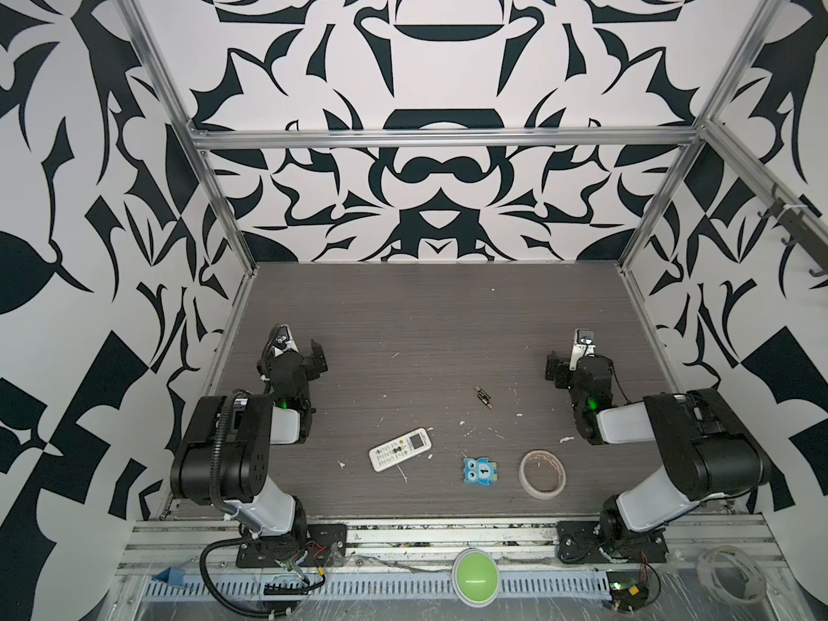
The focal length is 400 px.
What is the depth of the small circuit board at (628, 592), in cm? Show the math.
Real size: about 6.9 cm
Endpoints: (608, 592), (648, 592)
Size in pixels = 648 - 608 = 40 px
Depth = focal length * real size / size in pixels = 400 * 6.9 / 40 = 69.0 cm
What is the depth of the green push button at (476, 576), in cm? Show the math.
Real size: about 8.7 cm
Endpoints: (451, 576), (500, 576)
Size in pixels = 500 - 451 = 49 px
Depth = focal length * real size / size in pixels = 400 * 8.7 / 49 = 71.0 cm
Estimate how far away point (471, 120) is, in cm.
94.1
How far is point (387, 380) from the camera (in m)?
0.988
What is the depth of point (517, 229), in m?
1.185
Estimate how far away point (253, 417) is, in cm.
50.1
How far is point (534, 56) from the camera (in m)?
0.825
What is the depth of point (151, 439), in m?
0.553
